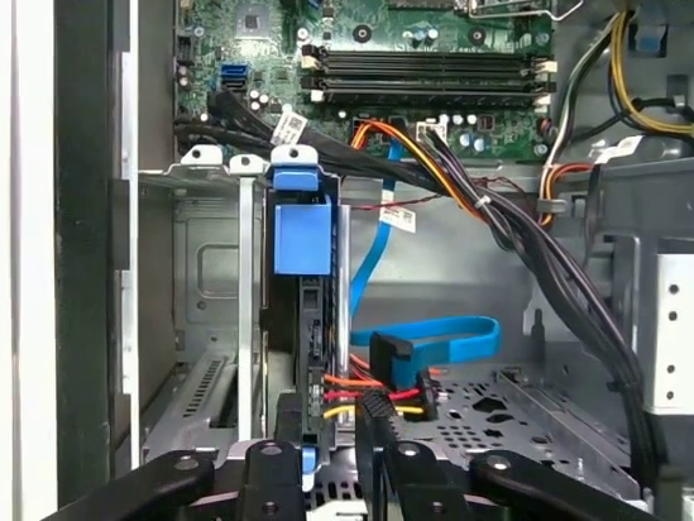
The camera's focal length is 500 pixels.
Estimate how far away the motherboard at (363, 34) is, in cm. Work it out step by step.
Physical size: about 24.5 cm
Edges: (178, 31), (552, 38)
Size in the image = sqrt((552 - 178)^2 + (38 - 31)^2) = 374 px
Distance from the camera = focal length * physical size / size in the image = 500 * 24.5 / 374 = 32.8 cm
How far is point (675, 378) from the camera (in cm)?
18.7
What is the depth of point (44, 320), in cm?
35.1
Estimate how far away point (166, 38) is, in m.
0.30
